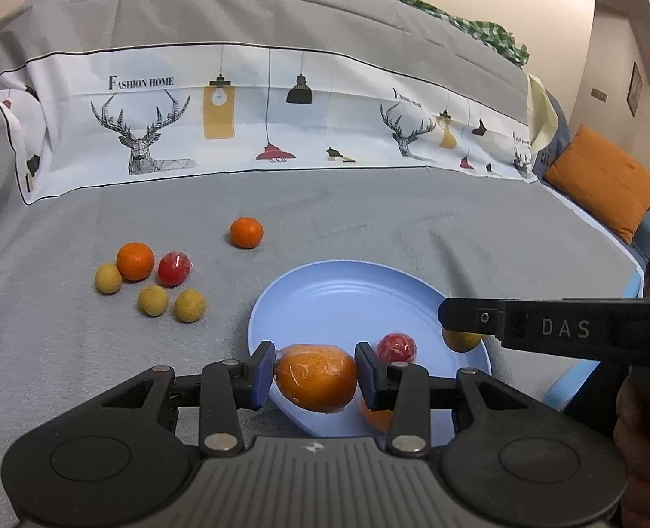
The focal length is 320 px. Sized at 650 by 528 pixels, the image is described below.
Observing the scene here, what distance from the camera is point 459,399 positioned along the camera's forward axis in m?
0.083

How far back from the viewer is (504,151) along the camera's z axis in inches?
37.98

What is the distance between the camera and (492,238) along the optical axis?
0.503m

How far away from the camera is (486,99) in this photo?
2.791ft

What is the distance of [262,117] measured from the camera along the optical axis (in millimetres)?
592

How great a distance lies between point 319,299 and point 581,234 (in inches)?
34.84

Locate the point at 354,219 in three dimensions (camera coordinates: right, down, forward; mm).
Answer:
(41, -62, 447)

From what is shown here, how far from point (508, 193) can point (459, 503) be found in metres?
0.932

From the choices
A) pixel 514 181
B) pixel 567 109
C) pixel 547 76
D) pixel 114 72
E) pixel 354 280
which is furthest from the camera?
pixel 567 109

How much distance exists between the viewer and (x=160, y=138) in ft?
1.648

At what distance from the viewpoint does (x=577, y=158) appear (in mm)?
1095

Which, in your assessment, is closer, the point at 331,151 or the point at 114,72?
the point at 114,72

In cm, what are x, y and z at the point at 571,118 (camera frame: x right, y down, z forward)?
(159.6, -94.6, 144.3)

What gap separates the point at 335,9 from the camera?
1.793 feet

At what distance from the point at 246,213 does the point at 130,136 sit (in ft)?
1.013

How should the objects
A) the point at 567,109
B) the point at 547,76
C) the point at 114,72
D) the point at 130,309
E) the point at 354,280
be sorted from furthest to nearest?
the point at 567,109
the point at 547,76
the point at 114,72
the point at 354,280
the point at 130,309

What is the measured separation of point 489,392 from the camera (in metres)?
0.081

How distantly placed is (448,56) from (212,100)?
0.667m

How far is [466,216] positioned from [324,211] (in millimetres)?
286

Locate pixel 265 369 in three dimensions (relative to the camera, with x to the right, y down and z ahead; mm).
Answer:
(-22, 40, 115)

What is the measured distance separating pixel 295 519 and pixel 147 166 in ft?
1.854

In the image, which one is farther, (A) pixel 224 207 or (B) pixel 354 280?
(A) pixel 224 207
